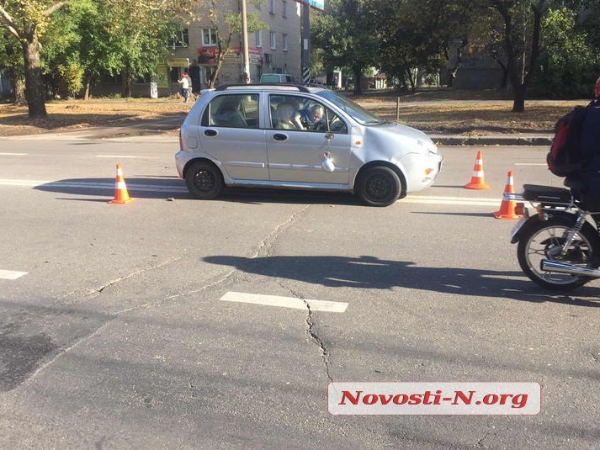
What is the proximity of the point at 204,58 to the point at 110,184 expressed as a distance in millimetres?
44732

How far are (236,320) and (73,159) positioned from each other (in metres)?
11.1

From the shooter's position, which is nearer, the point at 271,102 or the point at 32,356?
the point at 32,356

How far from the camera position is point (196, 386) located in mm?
3533

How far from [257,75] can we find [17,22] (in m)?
31.2

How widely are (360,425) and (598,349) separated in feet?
6.28

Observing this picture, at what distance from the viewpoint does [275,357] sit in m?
3.88

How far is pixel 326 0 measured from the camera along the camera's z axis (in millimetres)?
59209

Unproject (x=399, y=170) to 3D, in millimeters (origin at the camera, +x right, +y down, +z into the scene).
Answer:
(1430, -787, 8185)

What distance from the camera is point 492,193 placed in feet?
30.1

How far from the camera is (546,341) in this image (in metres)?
4.05

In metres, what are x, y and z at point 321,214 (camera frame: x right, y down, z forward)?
(0.29, -0.14, 7.96)

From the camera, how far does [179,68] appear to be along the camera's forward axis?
53.9 metres

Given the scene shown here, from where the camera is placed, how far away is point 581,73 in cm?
3327

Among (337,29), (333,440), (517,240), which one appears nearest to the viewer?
(333,440)

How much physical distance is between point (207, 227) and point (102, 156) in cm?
819

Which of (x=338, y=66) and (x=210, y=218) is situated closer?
(x=210, y=218)

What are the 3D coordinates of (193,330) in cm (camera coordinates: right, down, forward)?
(-81, 80, 431)

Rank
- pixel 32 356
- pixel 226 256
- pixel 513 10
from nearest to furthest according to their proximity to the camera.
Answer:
pixel 32 356
pixel 226 256
pixel 513 10

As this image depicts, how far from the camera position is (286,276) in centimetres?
548

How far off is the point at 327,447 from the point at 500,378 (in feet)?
4.23

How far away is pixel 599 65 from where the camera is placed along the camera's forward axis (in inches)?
1307

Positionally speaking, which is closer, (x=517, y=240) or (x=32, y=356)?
(x=32, y=356)
